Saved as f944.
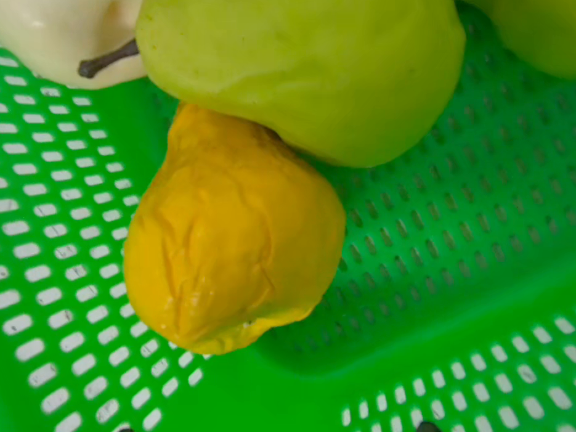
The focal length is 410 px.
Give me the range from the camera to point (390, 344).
17.0cm
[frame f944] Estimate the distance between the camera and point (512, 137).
15.4cm
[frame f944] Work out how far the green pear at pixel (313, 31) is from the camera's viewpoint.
10.1cm
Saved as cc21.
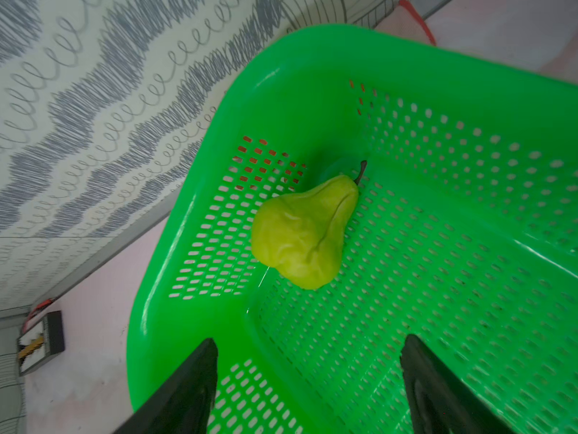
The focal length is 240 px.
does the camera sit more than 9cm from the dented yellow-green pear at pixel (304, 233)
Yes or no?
yes
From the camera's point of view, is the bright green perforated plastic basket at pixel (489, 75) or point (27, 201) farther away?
point (27, 201)
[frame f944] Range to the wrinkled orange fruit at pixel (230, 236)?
10.7cm
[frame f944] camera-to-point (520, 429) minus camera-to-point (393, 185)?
-2.9cm
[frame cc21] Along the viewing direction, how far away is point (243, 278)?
23.0cm
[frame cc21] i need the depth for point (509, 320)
14.4cm
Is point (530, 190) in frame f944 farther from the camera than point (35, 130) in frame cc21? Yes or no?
no
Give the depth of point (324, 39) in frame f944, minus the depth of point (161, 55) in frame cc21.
-8.6cm
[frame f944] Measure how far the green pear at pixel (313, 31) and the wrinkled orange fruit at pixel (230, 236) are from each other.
5.2cm
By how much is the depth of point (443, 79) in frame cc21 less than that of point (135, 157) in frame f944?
6.9cm
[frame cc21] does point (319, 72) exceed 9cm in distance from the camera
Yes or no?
yes
